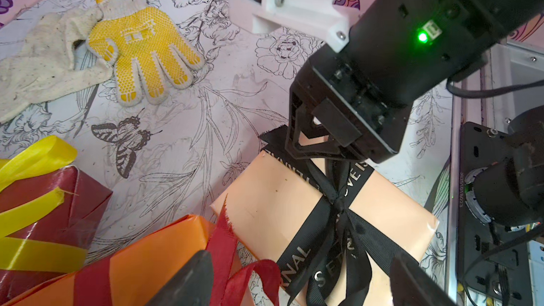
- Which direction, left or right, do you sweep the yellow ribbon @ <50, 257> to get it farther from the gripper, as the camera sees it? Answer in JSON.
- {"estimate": "left"}
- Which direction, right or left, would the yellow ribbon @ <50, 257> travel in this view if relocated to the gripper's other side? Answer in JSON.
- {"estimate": "right"}
